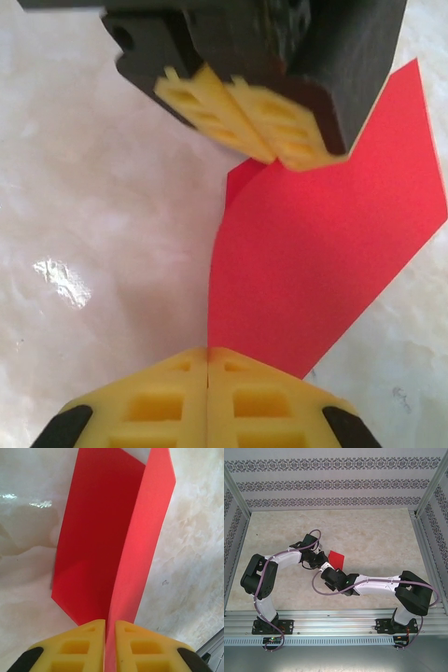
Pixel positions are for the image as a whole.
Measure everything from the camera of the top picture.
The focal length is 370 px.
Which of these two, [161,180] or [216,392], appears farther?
[161,180]

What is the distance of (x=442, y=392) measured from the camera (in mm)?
194

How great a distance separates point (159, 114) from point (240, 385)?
0.461ft

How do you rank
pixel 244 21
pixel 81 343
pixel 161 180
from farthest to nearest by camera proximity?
1. pixel 161 180
2. pixel 81 343
3. pixel 244 21

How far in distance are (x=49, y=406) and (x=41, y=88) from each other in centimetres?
13.4

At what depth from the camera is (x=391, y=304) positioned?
196 mm

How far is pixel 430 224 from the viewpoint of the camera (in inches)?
8.09

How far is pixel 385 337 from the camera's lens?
0.623 ft

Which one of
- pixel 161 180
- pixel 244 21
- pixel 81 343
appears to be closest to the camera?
pixel 244 21

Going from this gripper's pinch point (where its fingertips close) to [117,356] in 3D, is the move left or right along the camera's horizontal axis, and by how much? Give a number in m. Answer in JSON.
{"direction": "left", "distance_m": 0.039}

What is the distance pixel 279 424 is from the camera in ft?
0.192

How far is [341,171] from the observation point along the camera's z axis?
17.4cm

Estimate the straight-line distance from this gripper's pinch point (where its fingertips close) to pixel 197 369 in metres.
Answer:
0.017

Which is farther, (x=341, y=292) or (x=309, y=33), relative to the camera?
(x=341, y=292)

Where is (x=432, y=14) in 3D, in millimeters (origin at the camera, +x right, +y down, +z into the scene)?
(148, -149, 267)

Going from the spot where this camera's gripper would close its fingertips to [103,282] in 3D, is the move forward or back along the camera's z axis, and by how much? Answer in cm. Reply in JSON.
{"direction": "forward", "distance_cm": 5.8}

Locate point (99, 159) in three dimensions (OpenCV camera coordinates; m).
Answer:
(-0.056, -0.029, 0.163)

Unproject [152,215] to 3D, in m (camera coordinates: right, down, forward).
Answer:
(-0.032, -0.004, 0.165)

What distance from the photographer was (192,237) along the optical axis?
6.62 inches

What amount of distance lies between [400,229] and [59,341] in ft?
0.559

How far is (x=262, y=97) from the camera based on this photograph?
80 mm

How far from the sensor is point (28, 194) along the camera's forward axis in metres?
0.149

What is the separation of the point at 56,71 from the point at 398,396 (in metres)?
0.228

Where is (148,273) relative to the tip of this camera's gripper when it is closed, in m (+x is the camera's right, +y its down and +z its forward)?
(-0.029, -0.015, 0.065)

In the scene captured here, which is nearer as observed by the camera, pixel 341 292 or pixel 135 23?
pixel 135 23

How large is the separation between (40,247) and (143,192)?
0.049 metres

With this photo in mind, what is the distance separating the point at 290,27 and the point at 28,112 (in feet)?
0.447
